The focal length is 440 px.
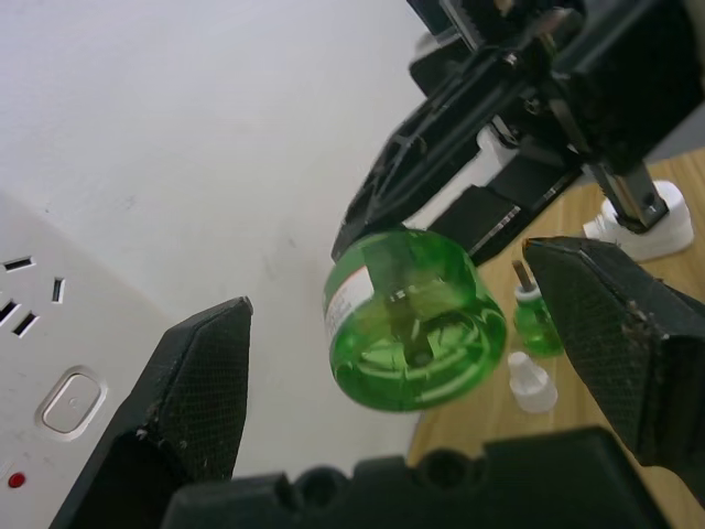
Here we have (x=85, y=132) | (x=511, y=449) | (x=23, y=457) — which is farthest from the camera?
(x=85, y=132)

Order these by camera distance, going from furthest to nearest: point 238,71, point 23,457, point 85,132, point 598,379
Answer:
point 238,71 → point 85,132 → point 23,457 → point 598,379

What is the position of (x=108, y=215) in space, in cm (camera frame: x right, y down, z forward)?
(-10.5, -2.1, 18.6)

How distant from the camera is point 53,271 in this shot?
145mm

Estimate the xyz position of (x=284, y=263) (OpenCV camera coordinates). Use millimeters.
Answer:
(-43, 0, 274)

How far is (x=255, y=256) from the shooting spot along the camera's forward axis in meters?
0.255

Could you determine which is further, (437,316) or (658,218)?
(658,218)

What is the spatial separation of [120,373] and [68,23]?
5.87 inches

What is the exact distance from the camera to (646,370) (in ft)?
0.209

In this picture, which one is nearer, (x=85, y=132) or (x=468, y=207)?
(x=468, y=207)

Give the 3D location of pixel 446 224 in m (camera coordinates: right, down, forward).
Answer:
(0.031, -0.013, 0.144)

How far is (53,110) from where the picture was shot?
0.174 m

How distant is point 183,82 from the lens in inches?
9.07

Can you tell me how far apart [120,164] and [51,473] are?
125 mm

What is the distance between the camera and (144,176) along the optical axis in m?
0.203

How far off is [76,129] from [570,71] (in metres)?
0.185

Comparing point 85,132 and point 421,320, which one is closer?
point 421,320

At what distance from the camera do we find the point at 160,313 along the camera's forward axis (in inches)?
7.11

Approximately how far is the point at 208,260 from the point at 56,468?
11.3cm

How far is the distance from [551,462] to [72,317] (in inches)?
6.04

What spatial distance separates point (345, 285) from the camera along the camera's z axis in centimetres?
10.3

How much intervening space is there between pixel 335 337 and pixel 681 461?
64mm

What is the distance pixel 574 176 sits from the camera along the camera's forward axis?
0.128m
